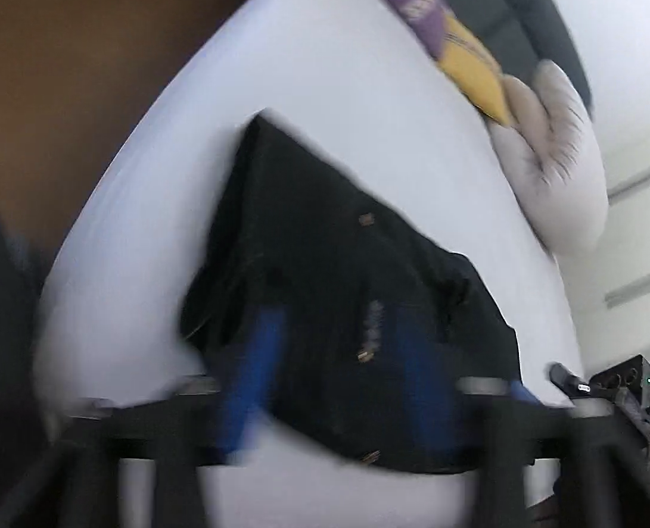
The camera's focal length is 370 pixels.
Question: Could you estimate how far pixel (582,74) is from the camera (centimeters)? Answer in a sentence.
Answer: It's 169.3 cm away.

Question: Could you estimate how far pixel (570,205) is from the camera (centimeters)? Answer in a sentence.
Answer: It's 108.8 cm away.

Question: Could you estimate how far pixel (561,135) is from the camera (centimeters)? Answer in a sentence.
Answer: It's 107.2 cm away.

Question: Could you estimate how far pixel (559,153) is from the camera (centimeters)? Answer in a sentence.
Answer: It's 106.1 cm away.

Question: Could you estimate how far pixel (546,200) is from the camera (centimeters)? Answer in a sentence.
Answer: It's 109.4 cm away.

